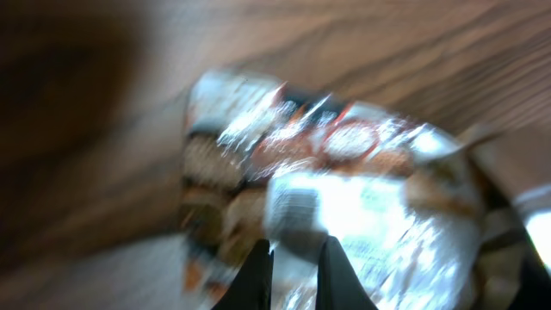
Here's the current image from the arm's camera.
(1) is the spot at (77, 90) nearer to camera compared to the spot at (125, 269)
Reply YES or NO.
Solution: YES.
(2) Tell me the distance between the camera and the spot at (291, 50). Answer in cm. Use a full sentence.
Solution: Along the camera's viewing axis, the spot at (291, 50) is 8.5 cm out.
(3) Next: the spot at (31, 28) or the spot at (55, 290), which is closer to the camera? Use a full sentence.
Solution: The nearer to the camera, of the spot at (31, 28) and the spot at (55, 290), is the spot at (31, 28).
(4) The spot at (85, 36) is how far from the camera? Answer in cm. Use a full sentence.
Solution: In camera coordinates, the spot at (85, 36) has a depth of 6.1 cm.
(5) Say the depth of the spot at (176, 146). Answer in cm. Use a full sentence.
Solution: The z-distance from the camera to the spot at (176, 146) is 7.9 cm.
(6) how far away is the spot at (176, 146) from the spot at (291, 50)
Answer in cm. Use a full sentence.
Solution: The distance separating the spot at (291, 50) and the spot at (176, 146) is roughly 4.5 cm.
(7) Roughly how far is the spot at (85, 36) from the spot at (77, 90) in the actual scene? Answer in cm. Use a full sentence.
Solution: The Euclidean distance from the spot at (85, 36) to the spot at (77, 90) measures 1.2 cm.
